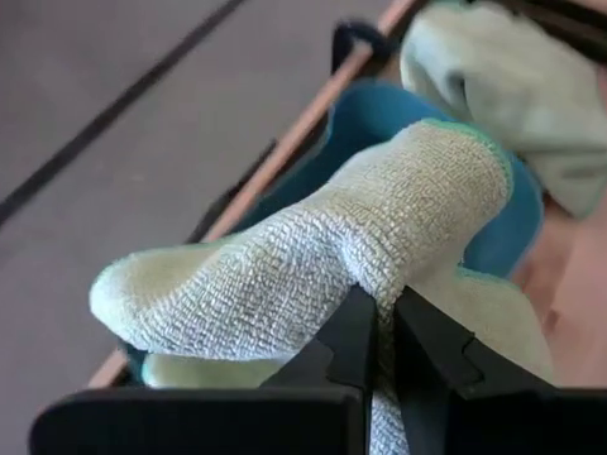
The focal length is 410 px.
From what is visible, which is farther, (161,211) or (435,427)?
(161,211)

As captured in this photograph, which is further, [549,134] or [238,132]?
[238,132]

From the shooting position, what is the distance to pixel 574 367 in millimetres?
333

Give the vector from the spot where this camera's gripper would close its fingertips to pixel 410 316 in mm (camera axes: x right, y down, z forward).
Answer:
(1, -2, -26)

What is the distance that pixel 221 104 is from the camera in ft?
5.250

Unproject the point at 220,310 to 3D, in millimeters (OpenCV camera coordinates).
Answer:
(-21, 21, 108)

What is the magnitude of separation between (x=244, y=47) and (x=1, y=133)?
0.962m

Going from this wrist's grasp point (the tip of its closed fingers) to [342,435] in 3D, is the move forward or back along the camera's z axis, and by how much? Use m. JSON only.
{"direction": "back", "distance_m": 0.072}

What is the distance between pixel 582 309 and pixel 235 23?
180.7 cm

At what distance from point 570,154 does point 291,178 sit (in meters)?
0.261

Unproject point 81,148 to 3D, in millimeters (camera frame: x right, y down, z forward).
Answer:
(-798, -286, 1562)

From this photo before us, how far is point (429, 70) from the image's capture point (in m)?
0.395

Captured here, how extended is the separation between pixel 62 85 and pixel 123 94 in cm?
25.6

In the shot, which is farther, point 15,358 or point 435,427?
point 15,358

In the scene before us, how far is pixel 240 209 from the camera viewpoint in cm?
40.9

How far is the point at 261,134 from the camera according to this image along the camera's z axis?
1.521 m

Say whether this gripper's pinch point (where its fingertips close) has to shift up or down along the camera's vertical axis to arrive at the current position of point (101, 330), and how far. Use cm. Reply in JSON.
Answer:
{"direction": "down", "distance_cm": 28.3}

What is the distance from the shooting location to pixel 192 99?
1.624m

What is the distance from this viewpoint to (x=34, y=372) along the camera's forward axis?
1.224 meters

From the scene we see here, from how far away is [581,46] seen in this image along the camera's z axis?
1.565 ft

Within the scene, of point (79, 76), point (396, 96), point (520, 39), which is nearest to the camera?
point (396, 96)

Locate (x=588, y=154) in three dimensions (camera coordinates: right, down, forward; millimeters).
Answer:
(266, -68, 357)

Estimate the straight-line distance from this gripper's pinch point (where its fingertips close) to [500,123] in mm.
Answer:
326

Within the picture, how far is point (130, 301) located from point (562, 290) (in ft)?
1.253

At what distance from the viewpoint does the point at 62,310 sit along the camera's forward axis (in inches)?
51.06

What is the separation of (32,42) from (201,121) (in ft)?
2.899

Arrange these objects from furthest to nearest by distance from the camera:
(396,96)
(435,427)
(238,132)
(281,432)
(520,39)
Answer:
(238,132)
(520,39)
(396,96)
(435,427)
(281,432)
